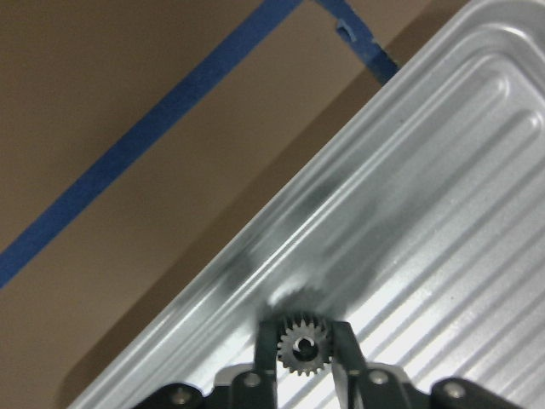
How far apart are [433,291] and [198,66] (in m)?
0.125

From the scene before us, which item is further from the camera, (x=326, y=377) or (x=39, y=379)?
(x=39, y=379)

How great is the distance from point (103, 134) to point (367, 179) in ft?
0.334

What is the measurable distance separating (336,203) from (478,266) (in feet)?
0.201

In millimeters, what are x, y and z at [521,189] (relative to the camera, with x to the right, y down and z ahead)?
(96, -6, 153)

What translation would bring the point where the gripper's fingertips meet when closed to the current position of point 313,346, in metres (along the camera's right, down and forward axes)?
(0.003, -0.006, -0.015)

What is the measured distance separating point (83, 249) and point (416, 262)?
13.0cm

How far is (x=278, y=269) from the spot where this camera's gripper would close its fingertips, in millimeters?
34

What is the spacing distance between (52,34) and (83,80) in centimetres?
2.0

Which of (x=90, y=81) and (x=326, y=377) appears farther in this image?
(x=90, y=81)

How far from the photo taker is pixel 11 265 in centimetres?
15.4

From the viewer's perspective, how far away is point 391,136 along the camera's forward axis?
15.0 cm

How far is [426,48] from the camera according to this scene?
13.8 centimetres

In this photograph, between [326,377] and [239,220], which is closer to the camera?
[326,377]

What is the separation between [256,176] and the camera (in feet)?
0.499

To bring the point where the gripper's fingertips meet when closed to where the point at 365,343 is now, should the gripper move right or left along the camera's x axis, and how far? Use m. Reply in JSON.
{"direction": "right", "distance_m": 0.025}

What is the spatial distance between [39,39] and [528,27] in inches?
7.10

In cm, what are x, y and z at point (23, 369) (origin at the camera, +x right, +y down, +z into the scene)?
(-10.1, 6.6, 15.8)

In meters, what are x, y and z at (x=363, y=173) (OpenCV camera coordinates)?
(0.034, -0.012, 0.151)

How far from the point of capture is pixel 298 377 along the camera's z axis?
0.514 feet

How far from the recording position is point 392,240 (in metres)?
0.154

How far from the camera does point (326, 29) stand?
0.147 meters

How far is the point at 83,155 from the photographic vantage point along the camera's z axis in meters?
0.151

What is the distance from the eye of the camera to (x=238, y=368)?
0.393 ft
